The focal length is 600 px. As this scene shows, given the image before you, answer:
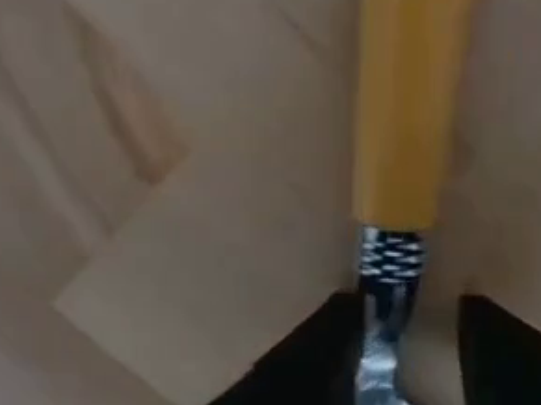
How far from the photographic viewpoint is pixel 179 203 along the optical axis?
0.101 m

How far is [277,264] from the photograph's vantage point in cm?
10.3

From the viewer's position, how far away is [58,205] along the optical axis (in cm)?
10.4

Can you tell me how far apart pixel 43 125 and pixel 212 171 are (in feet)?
0.087

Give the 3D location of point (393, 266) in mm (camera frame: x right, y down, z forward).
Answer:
(20, 11, 97)

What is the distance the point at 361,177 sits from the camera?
9.2 cm

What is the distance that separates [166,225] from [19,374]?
4.1cm

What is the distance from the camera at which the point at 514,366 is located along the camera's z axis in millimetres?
75

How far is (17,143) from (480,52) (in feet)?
0.239

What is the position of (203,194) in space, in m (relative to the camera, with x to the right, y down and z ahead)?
(-0.010, -0.001, 0.100)

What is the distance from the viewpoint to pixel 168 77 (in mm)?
95

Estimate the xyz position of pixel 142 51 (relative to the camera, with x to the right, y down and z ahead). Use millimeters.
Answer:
(-19, -23, 94)

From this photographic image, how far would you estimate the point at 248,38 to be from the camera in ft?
0.300

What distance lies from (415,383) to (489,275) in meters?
0.025

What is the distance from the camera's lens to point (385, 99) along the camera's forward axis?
8.7 centimetres

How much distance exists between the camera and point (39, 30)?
9.6cm

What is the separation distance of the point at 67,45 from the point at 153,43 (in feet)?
0.043
